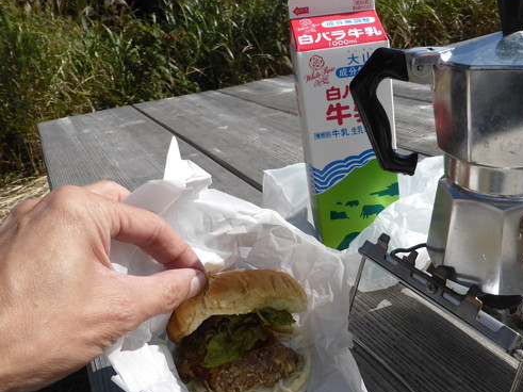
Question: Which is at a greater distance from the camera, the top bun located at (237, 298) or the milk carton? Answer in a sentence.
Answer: Ranking the top bun located at (237, 298) and the milk carton by depth, the farther comes out as the milk carton.

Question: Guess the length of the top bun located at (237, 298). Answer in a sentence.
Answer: The longest side of the top bun located at (237, 298) is approximately 0.097 m.

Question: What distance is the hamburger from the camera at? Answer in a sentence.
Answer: By my estimate, the hamburger is 0.534 m from the camera.

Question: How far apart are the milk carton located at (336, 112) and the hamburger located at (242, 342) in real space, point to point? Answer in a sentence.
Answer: distance from the milk carton located at (336, 112) to the hamburger located at (242, 342) is roughly 0.203 m

